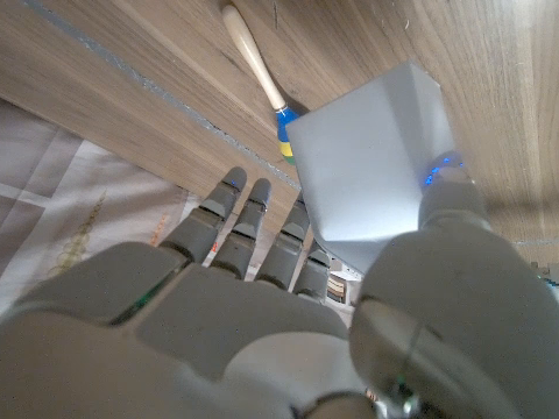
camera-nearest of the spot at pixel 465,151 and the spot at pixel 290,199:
the spot at pixel 465,151
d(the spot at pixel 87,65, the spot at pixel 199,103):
13 cm
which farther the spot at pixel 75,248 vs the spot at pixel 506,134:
the spot at pixel 75,248
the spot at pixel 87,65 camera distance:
35 cm
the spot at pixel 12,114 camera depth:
46 cm
